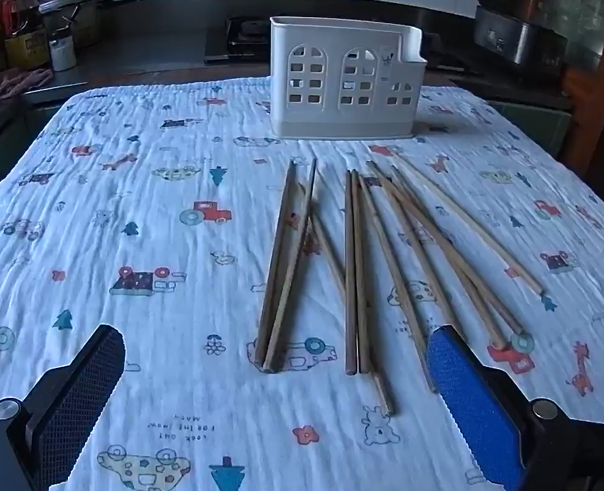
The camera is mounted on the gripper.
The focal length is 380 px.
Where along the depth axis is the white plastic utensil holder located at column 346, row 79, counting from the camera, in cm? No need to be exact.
40

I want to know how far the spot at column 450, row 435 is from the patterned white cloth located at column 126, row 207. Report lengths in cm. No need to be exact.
32

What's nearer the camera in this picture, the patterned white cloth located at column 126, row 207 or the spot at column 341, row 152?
patterned white cloth located at column 126, row 207

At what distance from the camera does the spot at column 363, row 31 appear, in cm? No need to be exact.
37

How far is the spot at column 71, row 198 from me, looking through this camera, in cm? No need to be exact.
33

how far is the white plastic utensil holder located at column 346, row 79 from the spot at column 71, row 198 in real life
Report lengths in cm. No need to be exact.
33

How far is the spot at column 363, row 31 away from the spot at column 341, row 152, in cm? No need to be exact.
14

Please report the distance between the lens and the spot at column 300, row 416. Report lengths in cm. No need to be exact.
20

